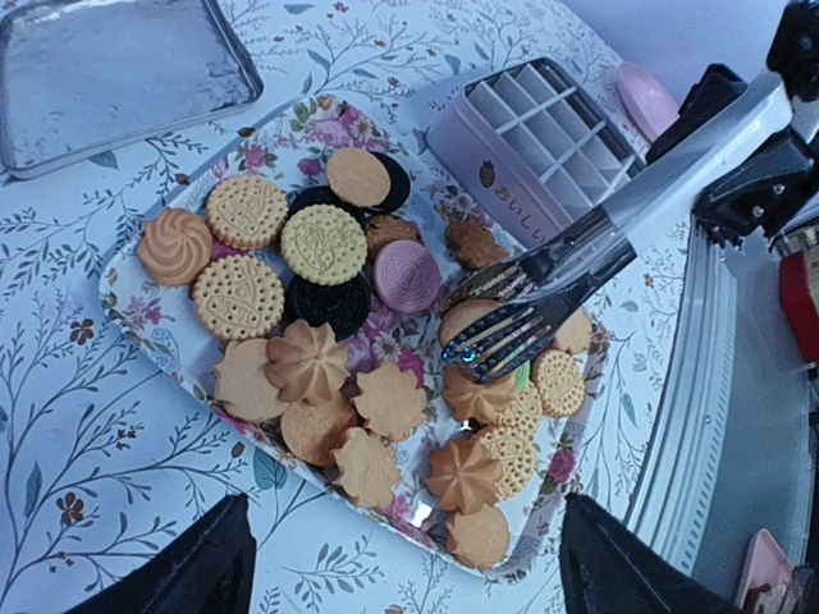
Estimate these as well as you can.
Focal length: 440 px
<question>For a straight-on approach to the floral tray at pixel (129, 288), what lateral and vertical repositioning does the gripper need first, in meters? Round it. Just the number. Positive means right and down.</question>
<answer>-0.14, -0.01</answer>
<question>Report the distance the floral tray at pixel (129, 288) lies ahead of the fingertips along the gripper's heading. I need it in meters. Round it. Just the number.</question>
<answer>0.12</answer>
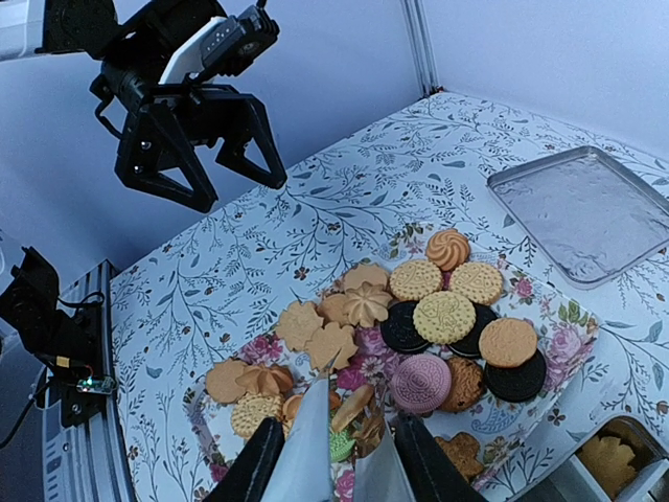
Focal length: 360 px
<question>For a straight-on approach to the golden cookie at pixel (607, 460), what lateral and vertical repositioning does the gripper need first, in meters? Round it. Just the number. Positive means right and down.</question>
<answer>0.16, 0.09</answer>
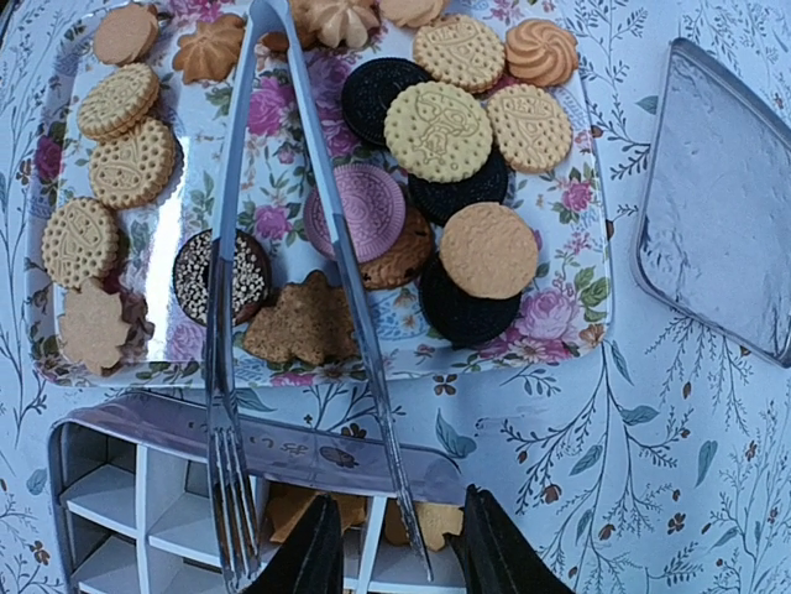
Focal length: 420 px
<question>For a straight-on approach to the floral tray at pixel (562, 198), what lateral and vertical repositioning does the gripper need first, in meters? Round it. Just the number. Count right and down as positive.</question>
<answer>0.08, -0.05</answer>
